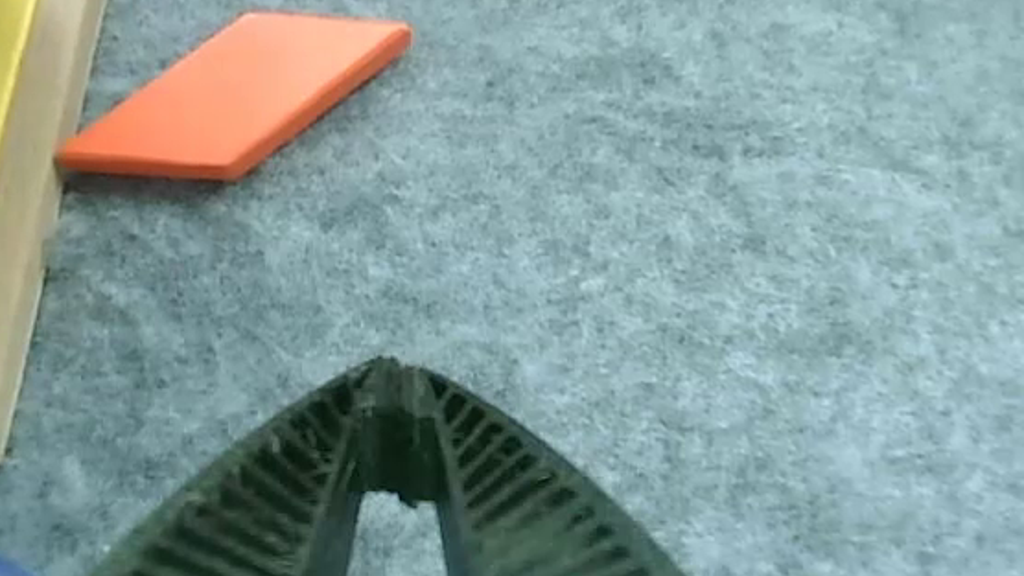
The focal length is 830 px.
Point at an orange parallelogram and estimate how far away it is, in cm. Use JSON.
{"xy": [232, 94], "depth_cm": 16.8}
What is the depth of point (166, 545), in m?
0.085
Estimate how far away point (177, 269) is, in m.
0.166
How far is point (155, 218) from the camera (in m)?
0.169
